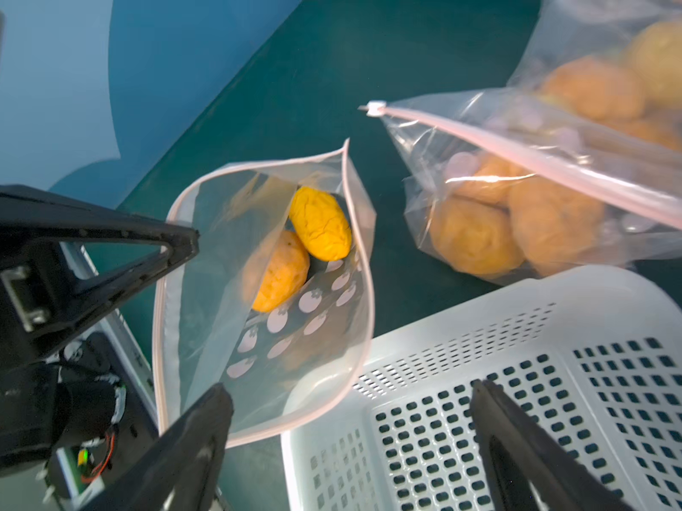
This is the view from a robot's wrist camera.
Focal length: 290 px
Q1. Pixel 218,66 and pixel 360,53: which of them is farther from the lens?
A1. pixel 218,66

Q2. In this image, which is closer: pixel 551,173 or pixel 26,335?
A2. pixel 26,335

Q3. Pixel 406,85 is how far from the camera? Answer in cm.
A3. 39.6

Q4. Say which is more distant from the camera: pixel 599,184 or pixel 294,241.
A4. pixel 294,241

Q5. Let me check the distance from pixel 360,53 to pixel 551,173. Answer in cm.
A5. 37.9

